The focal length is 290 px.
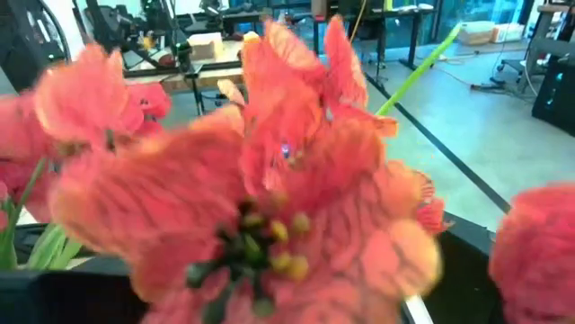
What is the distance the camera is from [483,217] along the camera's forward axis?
1.560m

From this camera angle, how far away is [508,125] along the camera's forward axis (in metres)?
2.367

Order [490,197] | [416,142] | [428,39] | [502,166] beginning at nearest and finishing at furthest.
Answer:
1. [490,197]
2. [502,166]
3. [416,142]
4. [428,39]

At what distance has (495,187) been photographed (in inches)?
68.73

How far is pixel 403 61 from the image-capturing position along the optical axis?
13.221 feet

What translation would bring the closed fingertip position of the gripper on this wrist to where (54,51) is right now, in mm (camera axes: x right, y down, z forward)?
(-307, -155, 258)

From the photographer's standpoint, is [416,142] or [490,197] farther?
[416,142]

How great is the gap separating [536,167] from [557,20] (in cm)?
173.5

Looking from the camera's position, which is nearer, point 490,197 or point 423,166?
point 490,197

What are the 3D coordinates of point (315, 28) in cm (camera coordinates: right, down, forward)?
(37.9, -165.5, 368.3)

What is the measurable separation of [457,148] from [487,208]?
66.9 cm

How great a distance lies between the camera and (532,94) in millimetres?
2726

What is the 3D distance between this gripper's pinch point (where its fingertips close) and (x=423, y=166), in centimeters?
213.2

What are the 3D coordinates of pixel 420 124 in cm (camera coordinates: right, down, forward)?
(117.0, -29.9, 253.1)

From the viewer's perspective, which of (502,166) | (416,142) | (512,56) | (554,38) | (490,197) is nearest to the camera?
(490,197)

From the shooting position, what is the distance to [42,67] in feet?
1.092

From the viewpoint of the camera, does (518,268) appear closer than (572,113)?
Yes

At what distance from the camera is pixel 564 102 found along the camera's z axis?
2172 mm

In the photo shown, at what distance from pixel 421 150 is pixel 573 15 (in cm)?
190.7

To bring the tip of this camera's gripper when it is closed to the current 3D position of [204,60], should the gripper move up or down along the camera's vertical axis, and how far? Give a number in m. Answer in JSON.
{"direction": "up", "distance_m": 0.539}

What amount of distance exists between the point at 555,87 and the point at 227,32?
8.582ft

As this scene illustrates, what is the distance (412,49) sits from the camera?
3.892 metres

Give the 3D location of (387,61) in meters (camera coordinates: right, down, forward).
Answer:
(1.428, -1.364, 4.069)

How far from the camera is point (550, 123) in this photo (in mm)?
2305

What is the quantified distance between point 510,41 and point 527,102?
2.034 m

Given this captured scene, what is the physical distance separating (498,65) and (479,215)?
8.671 ft

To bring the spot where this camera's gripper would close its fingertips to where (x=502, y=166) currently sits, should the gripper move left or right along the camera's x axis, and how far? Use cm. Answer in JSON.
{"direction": "right", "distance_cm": 143.8}
